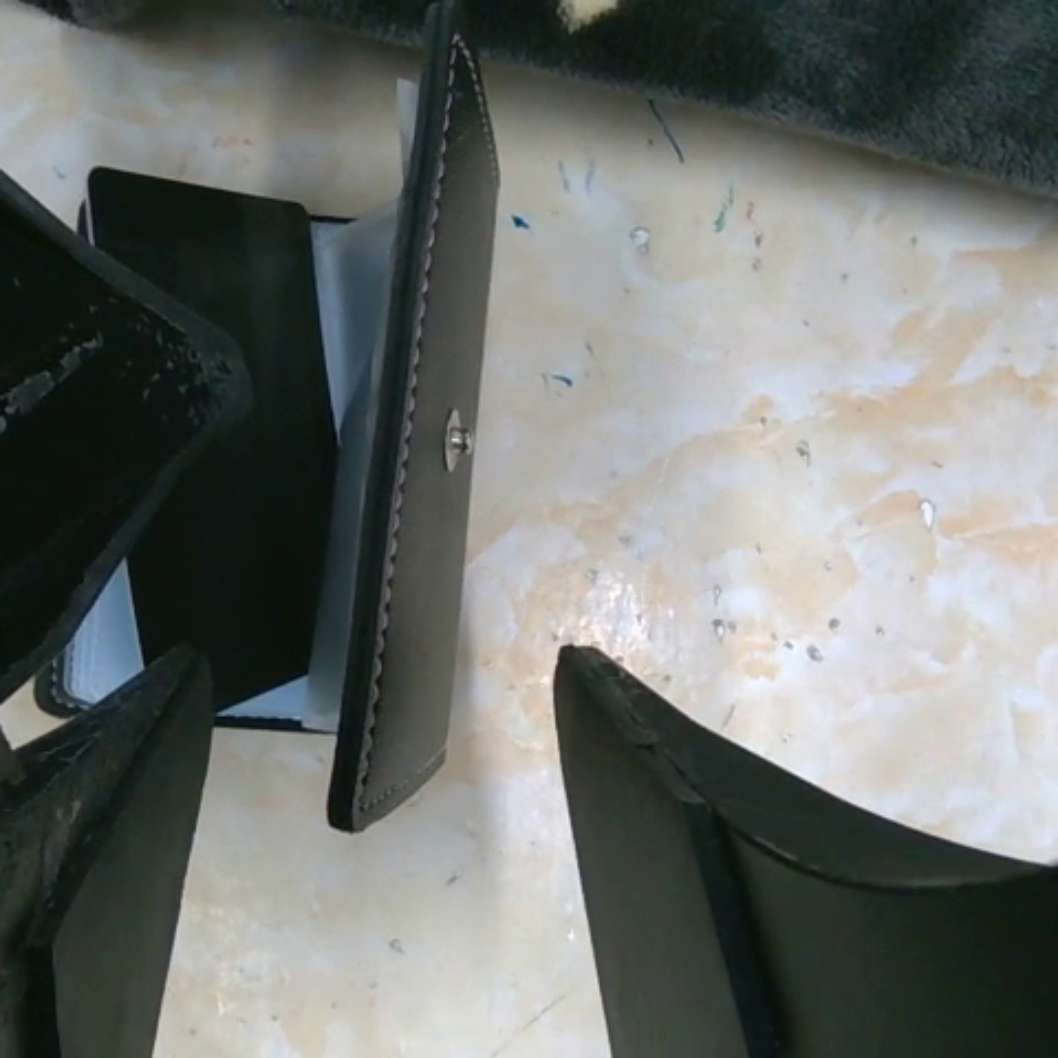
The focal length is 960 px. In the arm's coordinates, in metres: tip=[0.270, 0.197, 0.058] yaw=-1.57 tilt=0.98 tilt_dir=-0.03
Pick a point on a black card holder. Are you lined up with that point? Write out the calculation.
Black card holder: at (300, 552)
Going straight down, the gripper lands at: (390, 666)
Gap right in the image: about -0.016 m
Gap up in the image: about 0.020 m
Image right, in the arm's axes = (cos(yaw), sin(yaw)) = (cos(-1.57), sin(-1.57)) = (0.001, -1.000)
Image up, in the arm's axes = (-sin(yaw), cos(yaw)) = (1.000, 0.001)
Move = gap right * image right + gap up * image up = -0.016 * (0.001, -1.000) + 0.020 * (1.000, 0.001) = (0.020, 0.016) m
New position = tip + move = (0.270, 0.197) + (0.020, 0.016) = (0.290, 0.213) m
Distance to move = sqrt(0.020^2 + 0.016^2) = 0.026 m
Lined up (within 0.02 m)? 0.026 >= 0.02, so no
